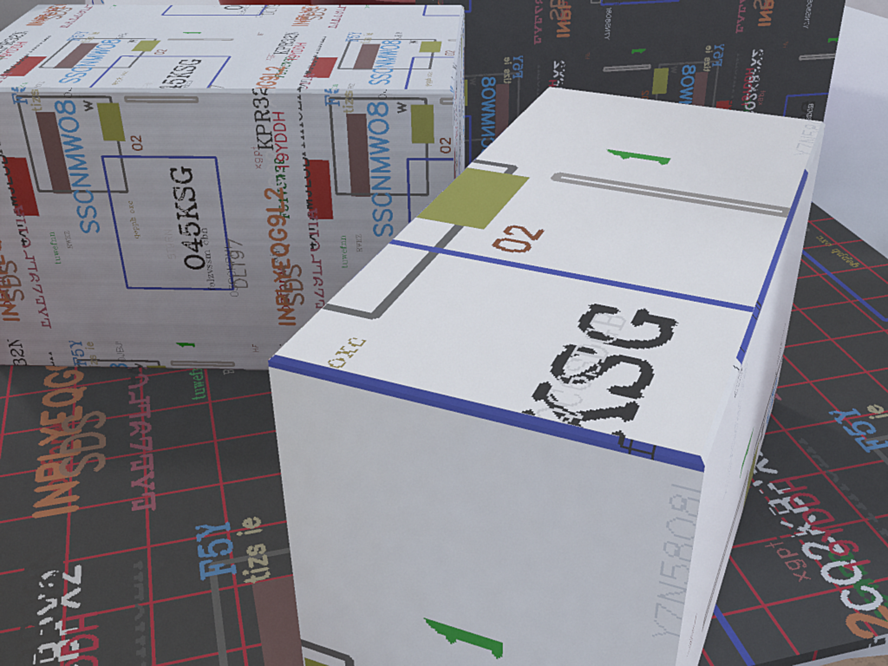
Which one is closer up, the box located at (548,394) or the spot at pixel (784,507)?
I'd say the box located at (548,394).
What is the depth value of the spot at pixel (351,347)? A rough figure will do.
I'd estimate 153 mm.
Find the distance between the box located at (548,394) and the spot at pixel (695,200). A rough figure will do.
Straight line: 67 mm.
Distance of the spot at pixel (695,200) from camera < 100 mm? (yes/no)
No.
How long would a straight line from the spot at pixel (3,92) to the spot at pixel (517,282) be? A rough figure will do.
Close to 139 mm.
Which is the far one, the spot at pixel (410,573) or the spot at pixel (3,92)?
The spot at pixel (3,92) is deeper.
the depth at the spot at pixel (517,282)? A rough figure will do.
Roughly 168 mm.
